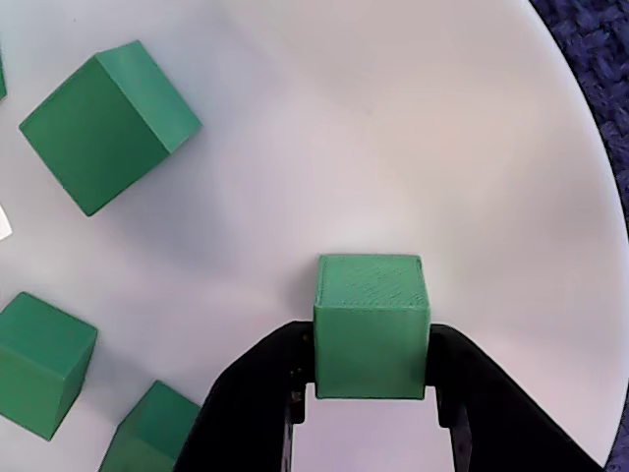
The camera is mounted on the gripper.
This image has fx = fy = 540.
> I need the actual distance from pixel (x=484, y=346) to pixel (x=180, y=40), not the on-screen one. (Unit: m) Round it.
0.09
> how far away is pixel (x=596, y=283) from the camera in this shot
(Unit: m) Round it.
0.11
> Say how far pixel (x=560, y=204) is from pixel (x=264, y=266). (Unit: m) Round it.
0.06
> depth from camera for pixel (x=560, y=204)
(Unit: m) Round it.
0.10
